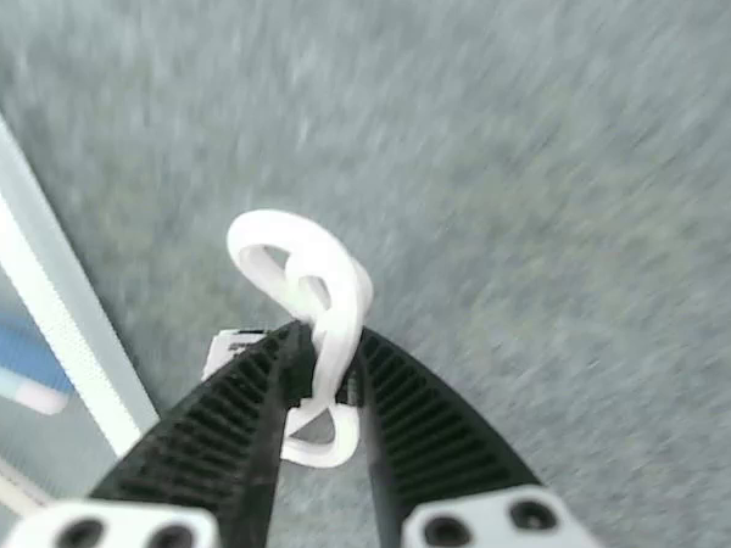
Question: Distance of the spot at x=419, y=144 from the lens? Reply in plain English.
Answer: 176 millimetres or so.

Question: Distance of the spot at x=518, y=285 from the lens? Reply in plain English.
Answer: 192 millimetres or so.

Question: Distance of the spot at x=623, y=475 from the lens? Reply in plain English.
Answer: 218 millimetres or so.

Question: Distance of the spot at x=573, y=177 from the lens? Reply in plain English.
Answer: 181 millimetres or so.

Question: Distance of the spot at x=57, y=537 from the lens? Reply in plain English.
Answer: 69 millimetres or so.

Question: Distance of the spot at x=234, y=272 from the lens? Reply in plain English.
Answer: 186 millimetres or so.

